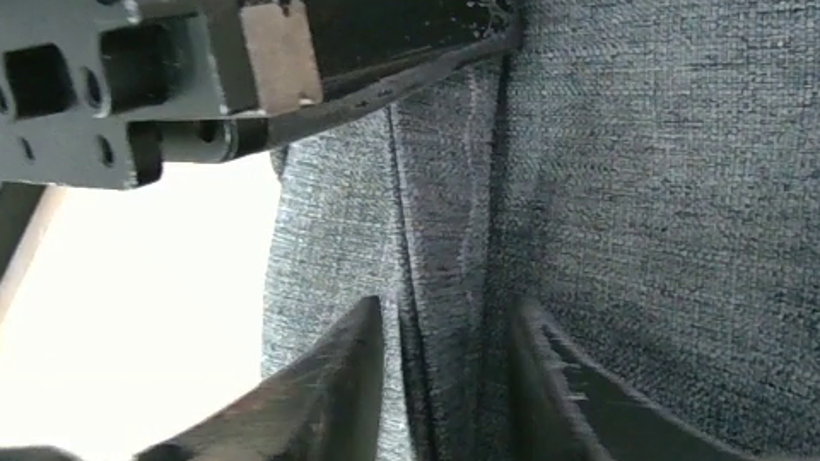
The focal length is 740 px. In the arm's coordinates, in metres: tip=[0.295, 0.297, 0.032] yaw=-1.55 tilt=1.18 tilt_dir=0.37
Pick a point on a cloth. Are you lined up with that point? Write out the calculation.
Cloth: at (790, 163)
Going straight down, the gripper lands at: (447, 313)
Gap right in the picture ≈ 0.064 m
Gap up in the picture ≈ 0.024 m
Picture right, in the arm's axes = (cos(yaw), sin(yaw)) = (cos(-1.55), sin(-1.55)) = (0.021, -1.000)
Picture up, in the arm's axes = (-sin(yaw), cos(yaw)) = (1.000, 0.021)
Move = gap right × picture right + gap up × picture up = 0.064 × (0.021, -1.000) + 0.024 × (1.000, 0.021) = (0.025, -0.063) m
Goal = tip + move = (0.295, 0.297) + (0.025, -0.063) = (0.320, 0.234) m
Length of the move = √(0.025² + (-0.063)²) = 0.068 m
Lined up (within 0.02 m)? 0.068 ≥ 0.02, so no
